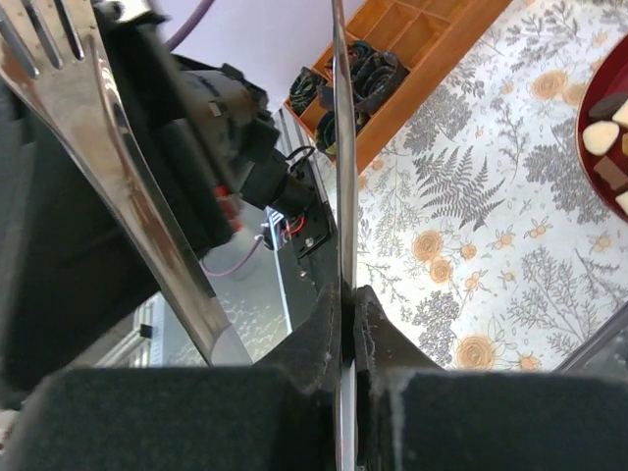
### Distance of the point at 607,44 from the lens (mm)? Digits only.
441

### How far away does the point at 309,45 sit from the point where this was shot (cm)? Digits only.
81

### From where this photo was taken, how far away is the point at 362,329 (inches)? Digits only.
4

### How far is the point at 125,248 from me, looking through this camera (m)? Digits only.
0.14

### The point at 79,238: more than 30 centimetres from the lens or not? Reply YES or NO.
NO.

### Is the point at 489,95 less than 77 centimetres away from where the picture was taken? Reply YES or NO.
YES.

